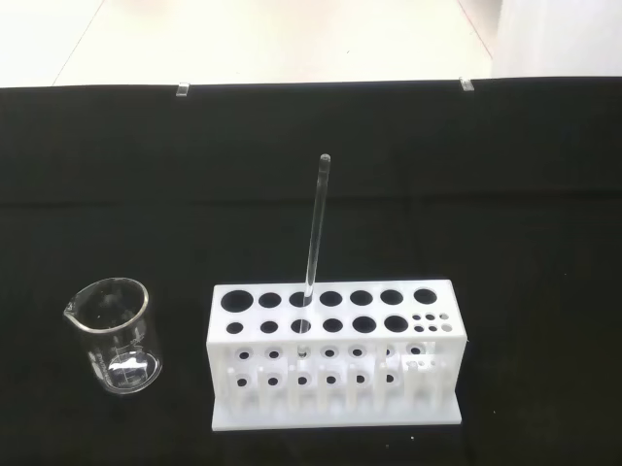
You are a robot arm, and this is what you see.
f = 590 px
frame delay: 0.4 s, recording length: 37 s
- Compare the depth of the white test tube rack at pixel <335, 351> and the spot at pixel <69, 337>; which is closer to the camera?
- The white test tube rack at pixel <335, 351> is nearer the lens.
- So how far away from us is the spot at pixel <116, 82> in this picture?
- Its depth is about 2450 mm.
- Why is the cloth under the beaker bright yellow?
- It isn't yellow; it's black.
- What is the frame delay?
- 0.4 s
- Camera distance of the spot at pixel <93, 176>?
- About 851 mm from the camera.
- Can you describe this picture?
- An empty glass beaker sits on a dark surface beside a plastic rack with holes, which has a clear rod standing in it.
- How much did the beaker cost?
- The photo can't show that.
